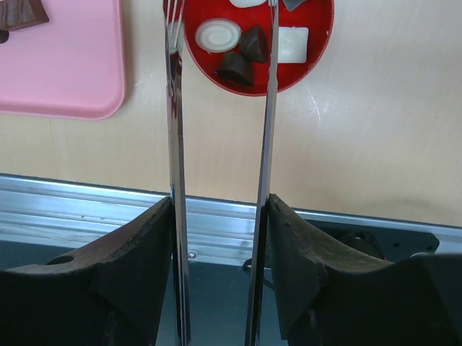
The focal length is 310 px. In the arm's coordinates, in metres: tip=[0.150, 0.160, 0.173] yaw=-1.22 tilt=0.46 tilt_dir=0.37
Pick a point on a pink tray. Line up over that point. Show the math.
Pink tray: pixel (59, 68)
Spot straight below the gripper: (227, 119)
Offset right in the image ≈ -0.145 m
Offset up in the image ≈ 0.051 m
Image right, in the arm's axes = (cos(yaw), sin(yaw)) = (cos(-1.22), sin(-1.22)) = (0.344, -0.939)
Image up, in the arm's axes = (-sin(yaw), cos(yaw)) = (0.939, 0.344)
Move = offset right × image right + offset up × image up = -0.145 × (0.344, -0.939) + 0.051 × (0.939, 0.344) = (-0.002, 0.154) m
Target = tip + move = (0.150, 0.160) + (-0.002, 0.154) = (0.148, 0.314) m
Distance to move = √((-0.002)² + 0.154²) = 0.154 m
Already lined up (within 0.02 m)? 0.154 ≥ 0.02, so no
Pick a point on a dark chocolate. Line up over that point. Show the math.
Dark chocolate: pixel (235, 68)
Spot straight below the gripper: (227, 119)
Offset right in the image ≈ 0.008 m
Offset up in the image ≈ 0.049 m
Image right, in the arm's axes = (cos(yaw), sin(yaw)) = (cos(-1.22), sin(-1.22)) = (0.344, -0.939)
Image up, in the arm's axes = (-sin(yaw), cos(yaw)) = (0.939, 0.344)
Move = offset right × image right + offset up × image up = 0.008 × (0.344, -0.939) + 0.049 × (0.939, 0.344) = (0.049, 0.009) m
Target = tip + move = (0.150, 0.160) + (0.049, 0.009) = (0.199, 0.169) m
Distance to move = √(0.049² + 0.009²) = 0.050 m
Already lined up (within 0.02 m)? 0.050 ≥ 0.02, so no
